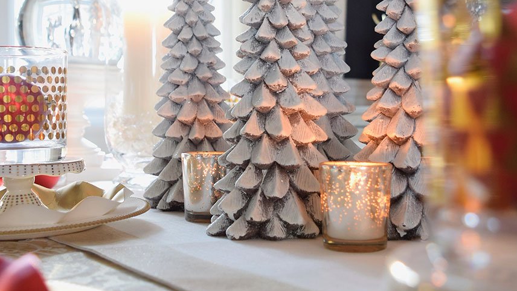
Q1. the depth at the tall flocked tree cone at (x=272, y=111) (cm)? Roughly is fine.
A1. 100

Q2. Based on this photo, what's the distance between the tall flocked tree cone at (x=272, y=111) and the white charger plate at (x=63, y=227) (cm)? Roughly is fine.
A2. 20

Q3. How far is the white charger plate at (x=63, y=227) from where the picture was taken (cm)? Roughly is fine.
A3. 97

